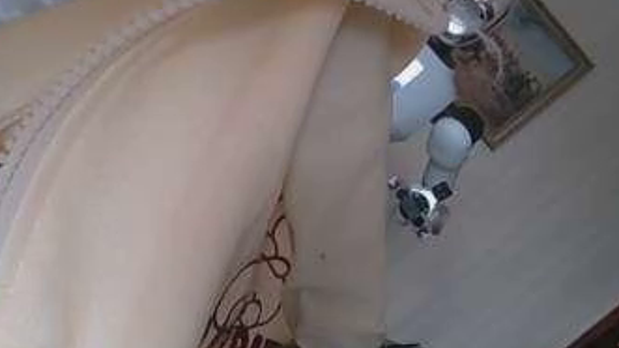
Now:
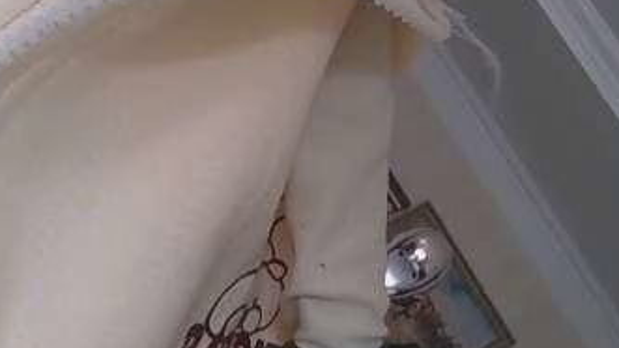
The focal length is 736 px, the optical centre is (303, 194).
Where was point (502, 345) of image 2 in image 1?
[580, 71]
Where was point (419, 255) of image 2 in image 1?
out of view
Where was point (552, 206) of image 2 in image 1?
out of view
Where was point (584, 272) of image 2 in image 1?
out of view
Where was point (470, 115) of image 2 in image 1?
out of view
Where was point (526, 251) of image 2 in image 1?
out of view
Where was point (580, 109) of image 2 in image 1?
out of view
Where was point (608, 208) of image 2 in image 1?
out of view
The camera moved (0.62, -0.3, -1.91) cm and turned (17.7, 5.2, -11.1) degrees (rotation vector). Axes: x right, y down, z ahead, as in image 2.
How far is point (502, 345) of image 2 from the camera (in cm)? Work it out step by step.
In image 1: (580, 71)
Lens distortion: small
Without the rotation = (580, 71) rotated by (-17.7, -5.2, 11.1) degrees = (504, 347)
Parallax in x = 504 − 502 = 2 px, too small to triangulate
Estimated depth ≈ 353.6 cm
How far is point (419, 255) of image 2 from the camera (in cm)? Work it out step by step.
In image 1: out of view, so can't triangulate
Estimated depth ≈ 188.7 cm
